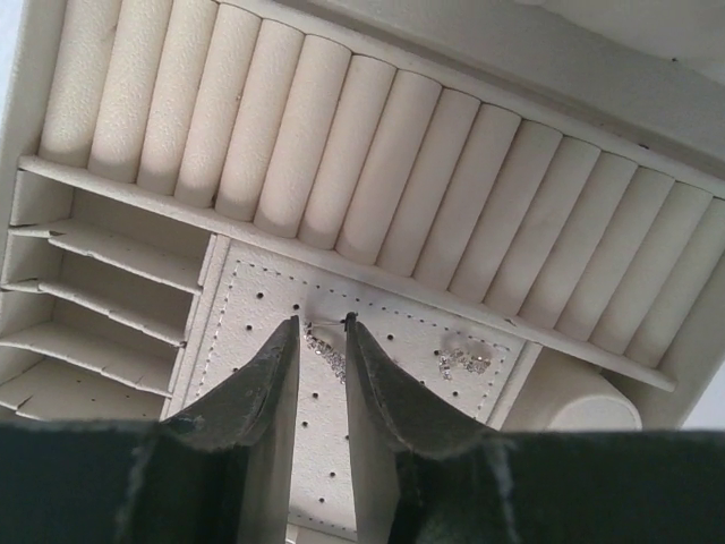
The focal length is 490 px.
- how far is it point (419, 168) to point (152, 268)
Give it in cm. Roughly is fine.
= 9
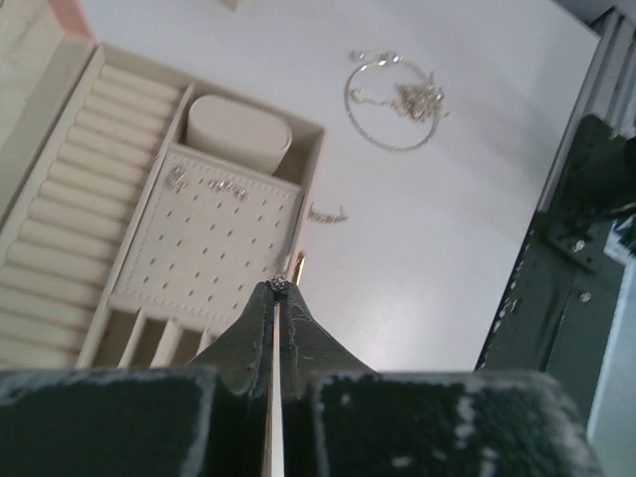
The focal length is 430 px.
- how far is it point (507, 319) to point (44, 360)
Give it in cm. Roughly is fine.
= 39
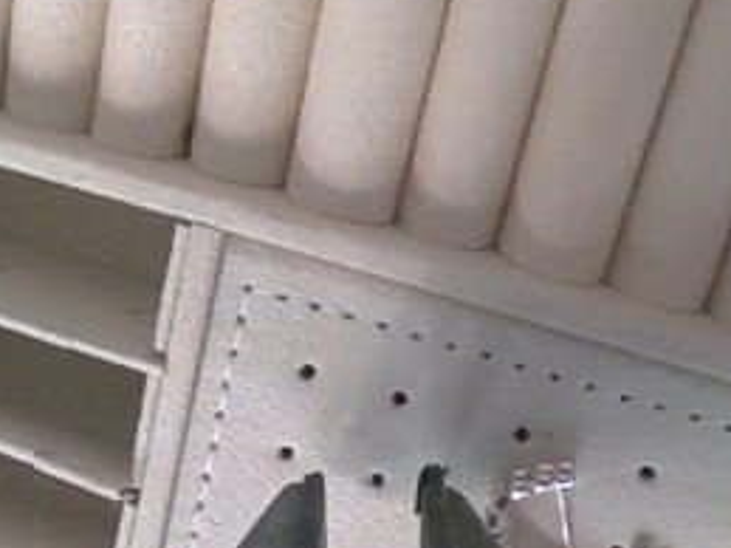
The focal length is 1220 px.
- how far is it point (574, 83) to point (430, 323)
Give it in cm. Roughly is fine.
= 3
